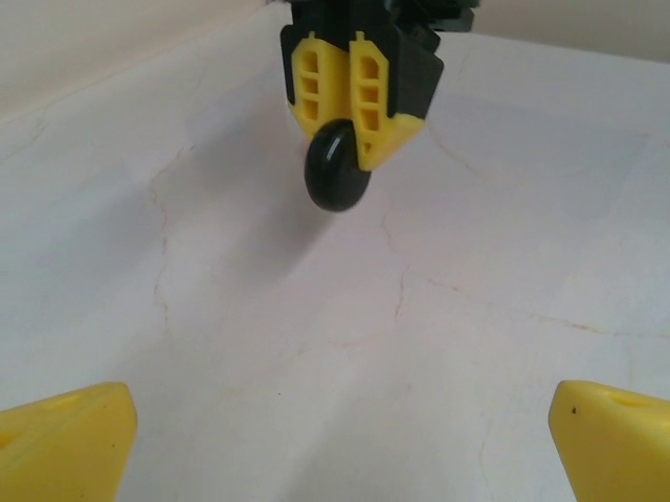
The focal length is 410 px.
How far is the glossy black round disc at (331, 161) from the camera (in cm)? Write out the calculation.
Physical size ≈ 4.2 cm
Edges: (320, 130), (348, 208)
Size in the image = sqrt((348 - 320)^2 + (208 - 130)^2) = 83 px
Distance from the camera = focal length * physical size / size in the image = 410 * 4.2 / 83 = 20.7 cm
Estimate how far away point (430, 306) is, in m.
0.26
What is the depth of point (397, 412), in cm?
21.3
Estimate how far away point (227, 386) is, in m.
0.23
